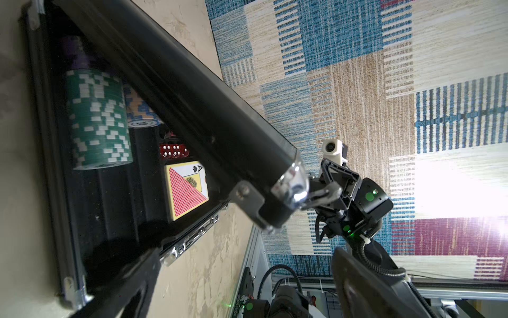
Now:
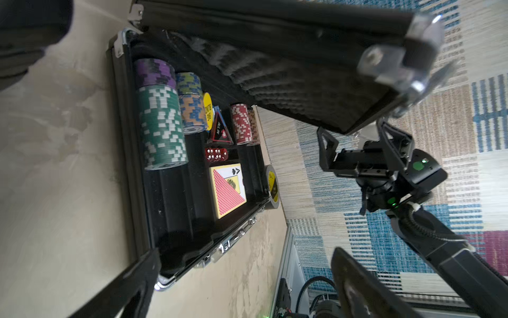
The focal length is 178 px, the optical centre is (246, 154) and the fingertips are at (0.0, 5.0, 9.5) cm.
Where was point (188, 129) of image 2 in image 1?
[137, 123]
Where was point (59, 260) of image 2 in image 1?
out of view
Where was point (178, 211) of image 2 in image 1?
[121, 215]
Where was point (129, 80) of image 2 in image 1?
[47, 60]
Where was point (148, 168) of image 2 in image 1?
[78, 168]
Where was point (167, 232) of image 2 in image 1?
[106, 239]
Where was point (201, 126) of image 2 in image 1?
[154, 121]
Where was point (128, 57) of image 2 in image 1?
[47, 31]
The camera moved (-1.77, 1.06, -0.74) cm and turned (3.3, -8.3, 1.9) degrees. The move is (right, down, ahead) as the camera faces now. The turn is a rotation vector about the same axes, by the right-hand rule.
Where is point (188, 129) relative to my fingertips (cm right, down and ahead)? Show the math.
Match in image 1: (137, 123)
Lens distortion: small
With the camera's turn undone = (137, 123) rotated by (-3.3, 8.3, -1.9) degrees = (170, 138)
Shift in x = 170 - 188 = -18 px
Pixels from centre = 170 - 246 = -76 px
Depth = (focal length * move right - pixels from centre * move ahead) / shift = (178 * (-1.77) - (-76) * (-0.74)) / (-18) = (-315.06 - 56.24) / (-18) = -371.3 / (-18) = 20.6 cm
Right of the camera ≈ -6.7 cm
Down from the camera ≈ -2.7 cm
From the fingertips = (right, down, depth) - fingertips = (-6.7, -2.7, 20.6) - (0.0, 5.0, 9.5) = (-6.7, -7.7, 11.1) cm
Between the fingers? no
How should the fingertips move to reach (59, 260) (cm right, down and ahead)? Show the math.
Match in image 1: out of view, so can't triangulate
Depth by eye ≈ 11.2 cm
Right of the camera ≈ -11.8 cm
Down from the camera ≈ 6.3 cm
From the fingertips = (right, down, depth) - fingertips = (-11.8, 6.3, 11.2) - (0.0, 5.0, 9.5) = (-11.8, 1.3, 1.7) cm
Between the fingers? no
